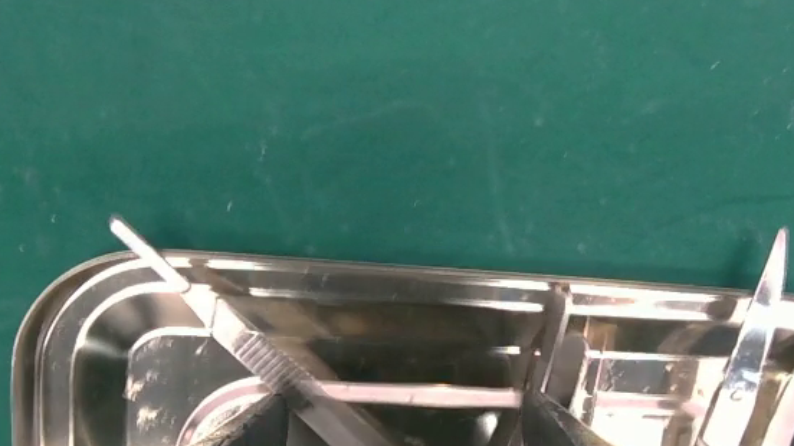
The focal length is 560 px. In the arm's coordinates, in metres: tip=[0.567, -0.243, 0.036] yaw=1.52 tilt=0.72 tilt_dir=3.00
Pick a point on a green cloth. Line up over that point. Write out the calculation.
Green cloth: pixel (597, 117)
Spot straight below the gripper: (404, 389)
Error right in the image ≈ 0.054 m
Error up in the image ≈ 0.076 m
Image right, in the arm's axes = (cos(yaw), sin(yaw)) = (cos(1.52), sin(1.52)) = (0.051, 0.999)
Image up, in the arm's axes = (-sin(yaw), cos(yaw)) = (-0.999, 0.051)
Move = error right × image right + error up × image up = 0.054 × (0.051, 0.999) + 0.076 × (-0.999, 0.051) = (-0.073, 0.058) m
Target = tip + move = (0.567, -0.243) + (-0.073, 0.058) = (0.494, -0.185) m
Length of the move = √((-0.073)² + 0.058²) = 0.093 m
Lined up before moving (within 0.02 m)? 0.093 ≥ 0.02, so no
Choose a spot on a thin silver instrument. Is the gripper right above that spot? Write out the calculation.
Thin silver instrument: pixel (351, 433)
Spot straight below the gripper: (404, 389)
Error right in the image ≈ -0.014 m
Error up in the image ≈ -0.012 m
Image right, in the arm's axes = (cos(yaw), sin(yaw)) = (cos(1.52), sin(1.52)) = (0.051, 0.999)
Image up, in the arm's axes = (-sin(yaw), cos(yaw)) = (-0.999, 0.051)
Move = error right × image right + error up × image up = -0.014 × (0.051, 0.999) + (-0.012) × (-0.999, 0.051) = (0.011, -0.015) m
Target = tip + move = (0.567, -0.243) + (0.011, -0.015) = (0.578, -0.258) m
Length of the move = √(0.011² + (-0.015)²) = 0.019 m
Lined up (within 0.02 m)? 0.019 < 0.02, so yes
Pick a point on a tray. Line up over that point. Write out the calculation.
Tray: pixel (121, 379)
Spot straight below the gripper: (404, 389)
Error right in the image ≈ -0.077 m
Error up in the image ≈ 0.004 m
Image right, in the arm's axes = (cos(yaw), sin(yaw)) = (cos(1.52), sin(1.52)) = (0.051, 0.999)
Image up, in the arm's axes = (-sin(yaw), cos(yaw)) = (-0.999, 0.051)
Move = error right × image right + error up × image up = -0.077 × (0.051, 0.999) + 0.004 × (-0.999, 0.051) = (-0.008, -0.077) m
Target = tip + move = (0.567, -0.243) + (-0.008, -0.077) = (0.559, -0.320) m
Length of the move = √((-0.008)² + (-0.077)²) = 0.077 m
Lined up before moving (within 0.02 m)? 0.077 ≥ 0.02, so no
